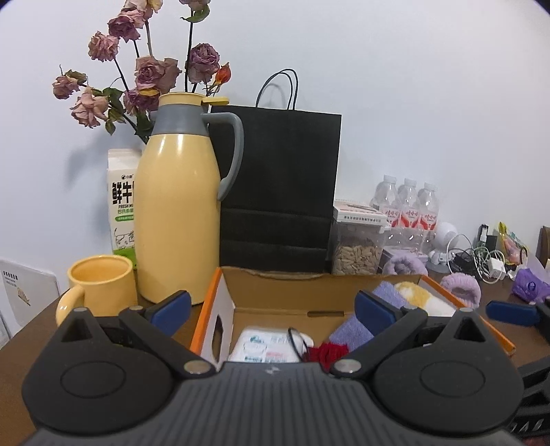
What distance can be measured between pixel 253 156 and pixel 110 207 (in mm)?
281

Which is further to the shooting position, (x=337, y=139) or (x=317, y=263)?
(x=317, y=263)

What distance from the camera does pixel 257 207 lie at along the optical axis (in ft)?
1.575

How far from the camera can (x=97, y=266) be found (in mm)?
297

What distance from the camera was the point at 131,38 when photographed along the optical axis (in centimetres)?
28.4

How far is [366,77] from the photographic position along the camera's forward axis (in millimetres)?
514

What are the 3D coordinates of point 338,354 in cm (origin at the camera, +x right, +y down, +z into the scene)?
(6.6, 12.7, 23.3)

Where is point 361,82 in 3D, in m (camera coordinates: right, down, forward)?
(0.210, -0.352, 0.518)

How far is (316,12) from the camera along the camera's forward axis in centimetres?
46.5

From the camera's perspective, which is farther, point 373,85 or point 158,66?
point 373,85

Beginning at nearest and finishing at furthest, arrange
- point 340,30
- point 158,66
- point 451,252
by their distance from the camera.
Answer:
point 158,66
point 340,30
point 451,252

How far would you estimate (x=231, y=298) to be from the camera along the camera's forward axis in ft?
1.139

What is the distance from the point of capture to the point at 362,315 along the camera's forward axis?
124 millimetres

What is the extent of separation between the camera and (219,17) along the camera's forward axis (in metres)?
0.462

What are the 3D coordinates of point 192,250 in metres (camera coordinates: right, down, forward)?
(-0.112, 0.029, 0.342)

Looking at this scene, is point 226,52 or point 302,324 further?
point 226,52

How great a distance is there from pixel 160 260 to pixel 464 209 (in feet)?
2.556

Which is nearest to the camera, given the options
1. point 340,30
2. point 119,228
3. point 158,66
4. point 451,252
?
point 158,66

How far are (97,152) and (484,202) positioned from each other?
1.132 m

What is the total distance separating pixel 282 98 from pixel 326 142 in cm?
17.5

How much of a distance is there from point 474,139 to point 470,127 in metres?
0.039

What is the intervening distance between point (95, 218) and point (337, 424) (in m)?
0.729

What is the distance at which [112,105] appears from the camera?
39.7 cm
